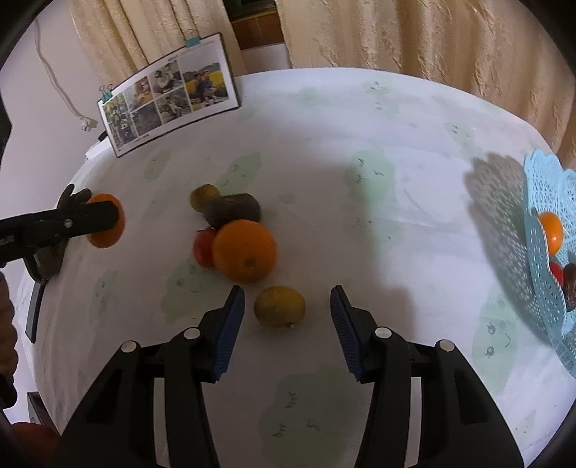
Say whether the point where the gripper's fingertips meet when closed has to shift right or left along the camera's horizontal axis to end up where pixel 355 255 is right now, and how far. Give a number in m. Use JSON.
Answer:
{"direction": "right", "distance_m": 0.044}

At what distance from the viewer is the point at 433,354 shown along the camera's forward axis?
62 mm

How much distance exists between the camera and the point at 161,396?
0.352ft

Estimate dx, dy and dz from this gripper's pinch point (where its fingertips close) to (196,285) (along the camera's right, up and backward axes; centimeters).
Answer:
(-6.6, 0.1, -2.1)

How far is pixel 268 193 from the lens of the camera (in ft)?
0.61

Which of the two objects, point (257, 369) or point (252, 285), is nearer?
point (257, 369)

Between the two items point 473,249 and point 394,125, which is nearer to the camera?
point 473,249

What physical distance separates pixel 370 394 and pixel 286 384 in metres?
0.05

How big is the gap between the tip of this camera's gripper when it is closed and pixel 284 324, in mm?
20

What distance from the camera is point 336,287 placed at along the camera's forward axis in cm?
11.2

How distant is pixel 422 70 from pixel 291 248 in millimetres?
532

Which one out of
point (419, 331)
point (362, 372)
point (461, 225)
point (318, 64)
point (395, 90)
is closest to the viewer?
point (362, 372)

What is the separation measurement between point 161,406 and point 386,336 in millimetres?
153

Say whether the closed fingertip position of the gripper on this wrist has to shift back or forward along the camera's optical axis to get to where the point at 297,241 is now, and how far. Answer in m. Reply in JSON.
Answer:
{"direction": "forward", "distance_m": 0.024}

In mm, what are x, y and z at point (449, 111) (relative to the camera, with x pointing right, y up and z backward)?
(234, 178, -213)

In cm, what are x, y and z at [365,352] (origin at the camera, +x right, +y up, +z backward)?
(2.9, -4.2, -6.9)

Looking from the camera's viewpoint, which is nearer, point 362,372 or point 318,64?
point 362,372

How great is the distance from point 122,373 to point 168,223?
0.545ft

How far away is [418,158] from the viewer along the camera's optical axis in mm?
174

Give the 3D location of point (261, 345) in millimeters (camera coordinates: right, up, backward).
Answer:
(-15, -64, -119)

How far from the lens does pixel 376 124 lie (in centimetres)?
21.4

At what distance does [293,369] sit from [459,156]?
0.802ft

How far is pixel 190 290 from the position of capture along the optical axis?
0.487ft

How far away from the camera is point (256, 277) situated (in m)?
0.13

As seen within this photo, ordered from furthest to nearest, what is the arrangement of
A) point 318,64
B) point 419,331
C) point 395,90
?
point 318,64
point 395,90
point 419,331

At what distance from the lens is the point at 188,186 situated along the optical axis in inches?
8.57

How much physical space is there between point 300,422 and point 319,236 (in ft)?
0.39
